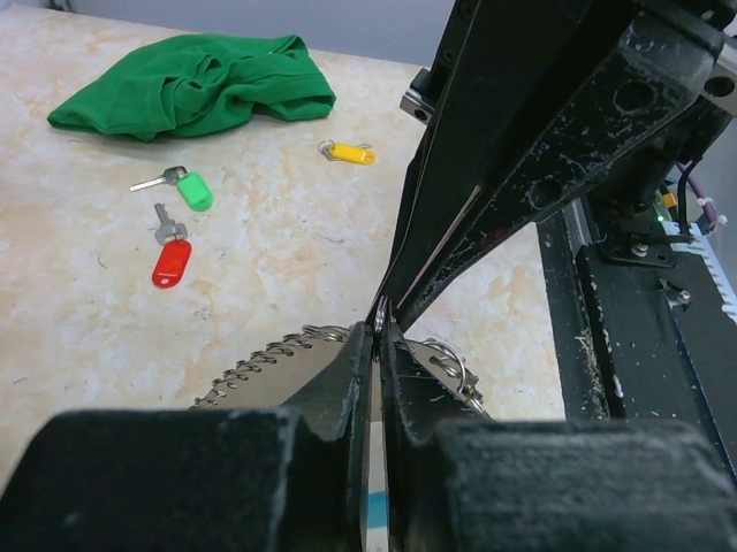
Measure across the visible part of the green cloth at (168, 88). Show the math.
True size ≈ 26.3 cm
Opposite edges: (60, 105), (316, 66)
Size in the image = √((316 − 60)² + (105 − 66)²) = 259 px
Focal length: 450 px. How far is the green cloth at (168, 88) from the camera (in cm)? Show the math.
Depth = focal length × true size / size in the image = 450 × 26.3 / 259 = 45.7 cm
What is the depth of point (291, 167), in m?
0.451
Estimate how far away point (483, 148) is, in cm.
12.4
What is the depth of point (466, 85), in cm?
11.5
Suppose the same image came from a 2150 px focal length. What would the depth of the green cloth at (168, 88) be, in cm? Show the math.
Depth = focal length × true size / size in the image = 2150 × 26.3 / 259 = 218.3 cm
